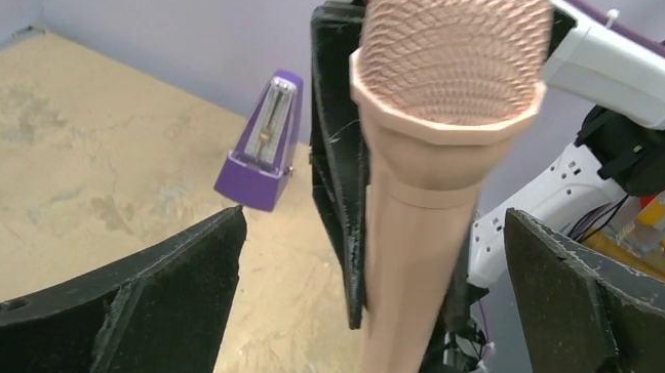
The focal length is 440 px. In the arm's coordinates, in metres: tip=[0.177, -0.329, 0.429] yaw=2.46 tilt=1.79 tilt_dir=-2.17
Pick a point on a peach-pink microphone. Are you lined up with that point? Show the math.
Peach-pink microphone: pixel (450, 56)
Where the gripper would land, going straight down: (363, 238)
Gap right in the picture: about -0.007 m, after correcting for the viewing angle (in raw pixels, the point is right of the landing spot)
Gap up in the picture: about -0.021 m, after correcting for the viewing angle (in raw pixels, the point is above the landing spot)
Picture right, in the arm's axes = (cos(yaw), sin(yaw)) = (cos(2.46), sin(2.46)) = (-0.777, 0.630)
Picture up, in the arm's axes = (-sin(yaw), cos(yaw)) = (-0.630, -0.777)
Move = gap right * picture right + gap up * picture up = -0.007 * (-0.777, 0.630) + (-0.021) * (-0.630, -0.777) = (0.019, 0.012) m
Goal = tip + move = (0.177, -0.329) + (0.019, 0.012) = (0.196, -0.317) m
Distance to move = sqrt(0.019^2 + 0.012^2) = 0.022 m
Lined up (within 0.02 m)? 0.022 >= 0.02, so no
